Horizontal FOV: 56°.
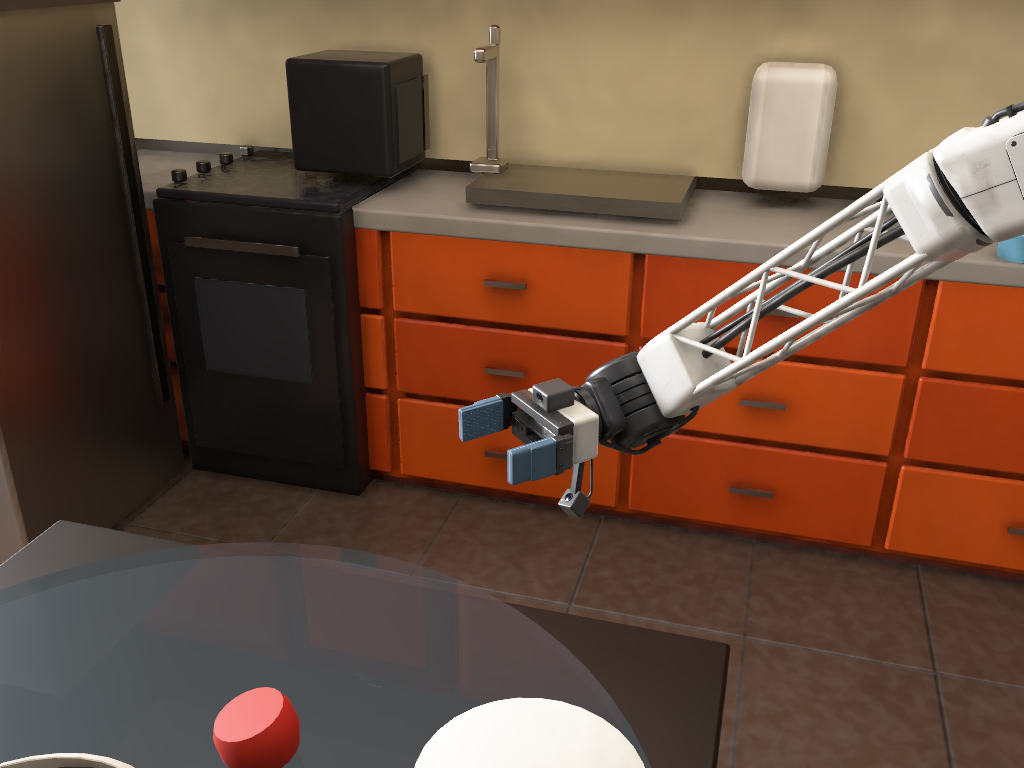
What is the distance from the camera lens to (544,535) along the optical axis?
281.7 cm

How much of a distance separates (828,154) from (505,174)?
3.026 ft

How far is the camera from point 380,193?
285.5 centimetres

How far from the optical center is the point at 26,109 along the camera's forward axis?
7.562 ft

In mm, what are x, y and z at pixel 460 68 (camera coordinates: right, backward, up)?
(-156, -2894, 953)

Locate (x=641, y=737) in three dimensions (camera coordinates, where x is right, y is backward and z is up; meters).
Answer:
(0.160, -1.187, -0.438)

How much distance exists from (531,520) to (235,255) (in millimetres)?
1165

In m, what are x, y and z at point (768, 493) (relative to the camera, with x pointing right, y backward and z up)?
(0.716, -2.675, -0.306)

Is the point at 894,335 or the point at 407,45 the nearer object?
the point at 894,335

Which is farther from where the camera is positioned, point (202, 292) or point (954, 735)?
point (202, 292)

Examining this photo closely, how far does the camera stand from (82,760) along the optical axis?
1.037 metres

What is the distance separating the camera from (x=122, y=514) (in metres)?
2.856

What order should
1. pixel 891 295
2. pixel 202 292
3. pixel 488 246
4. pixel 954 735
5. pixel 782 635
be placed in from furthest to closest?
pixel 202 292 > pixel 488 246 > pixel 782 635 > pixel 954 735 > pixel 891 295

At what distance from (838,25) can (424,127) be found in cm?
120.7

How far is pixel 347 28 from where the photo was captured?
2940mm

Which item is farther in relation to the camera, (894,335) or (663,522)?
(663,522)

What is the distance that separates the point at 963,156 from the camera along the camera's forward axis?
30.04 inches

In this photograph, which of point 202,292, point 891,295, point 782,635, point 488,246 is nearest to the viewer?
point 891,295

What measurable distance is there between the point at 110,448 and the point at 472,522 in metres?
1.071

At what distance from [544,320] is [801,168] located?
80.9cm

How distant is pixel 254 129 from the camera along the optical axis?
3163 millimetres

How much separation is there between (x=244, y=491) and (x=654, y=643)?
1.979 meters

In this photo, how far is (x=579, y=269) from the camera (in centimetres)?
258.6
